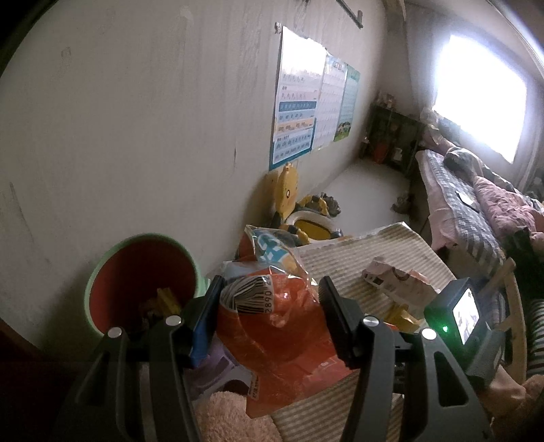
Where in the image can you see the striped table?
(340, 255)

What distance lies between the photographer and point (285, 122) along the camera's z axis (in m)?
0.755

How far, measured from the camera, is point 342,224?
124.7 centimetres

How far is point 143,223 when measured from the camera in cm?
44.2

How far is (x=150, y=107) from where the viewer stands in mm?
319

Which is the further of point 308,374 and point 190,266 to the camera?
point 190,266

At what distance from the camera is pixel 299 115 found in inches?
31.93

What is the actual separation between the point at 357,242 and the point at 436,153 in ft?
6.438

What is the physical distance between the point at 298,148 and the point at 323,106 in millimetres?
312

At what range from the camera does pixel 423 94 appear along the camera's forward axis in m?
1.607

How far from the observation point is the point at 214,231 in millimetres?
709

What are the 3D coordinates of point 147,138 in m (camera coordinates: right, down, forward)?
(-0.263, -0.192, 0.355)

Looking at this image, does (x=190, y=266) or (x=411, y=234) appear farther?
(x=411, y=234)

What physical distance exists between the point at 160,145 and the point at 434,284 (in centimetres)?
71.3

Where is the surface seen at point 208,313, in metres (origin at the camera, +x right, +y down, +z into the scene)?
(-0.028, 0.037, 0.084)

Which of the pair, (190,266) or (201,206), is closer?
(190,266)

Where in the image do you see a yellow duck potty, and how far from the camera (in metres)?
[296,211], 1.024 metres

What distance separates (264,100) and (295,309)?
681mm

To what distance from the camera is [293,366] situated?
0.094 metres

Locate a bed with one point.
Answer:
[465, 222]

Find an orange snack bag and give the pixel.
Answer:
(279, 326)
